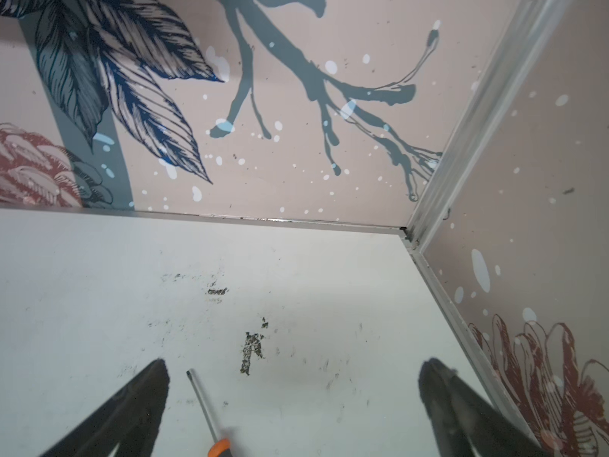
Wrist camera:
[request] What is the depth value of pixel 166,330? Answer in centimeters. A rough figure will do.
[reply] 30 cm from the camera.
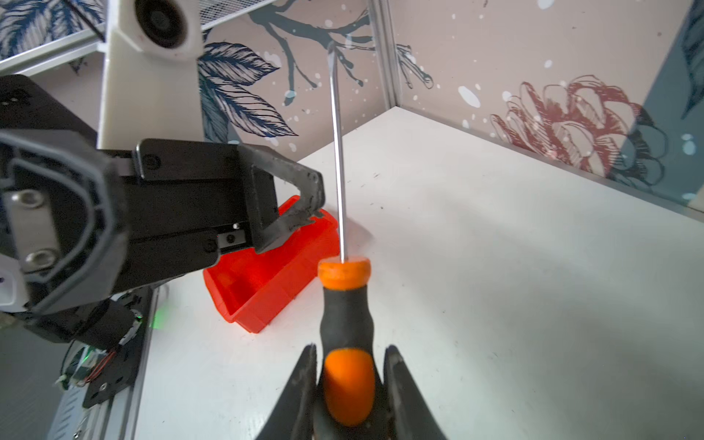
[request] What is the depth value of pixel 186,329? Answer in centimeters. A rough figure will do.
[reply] 40 cm from the camera.
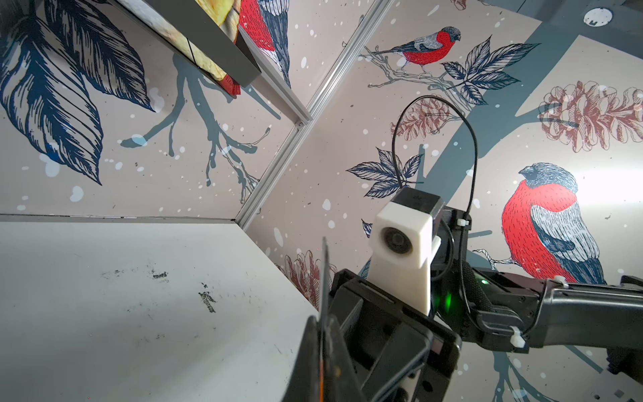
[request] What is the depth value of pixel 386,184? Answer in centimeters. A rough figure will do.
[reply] 67 cm from the camera.
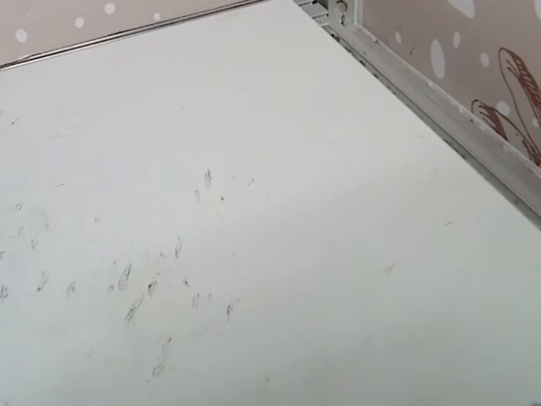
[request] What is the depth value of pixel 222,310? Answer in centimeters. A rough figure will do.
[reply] 25 cm from the camera.
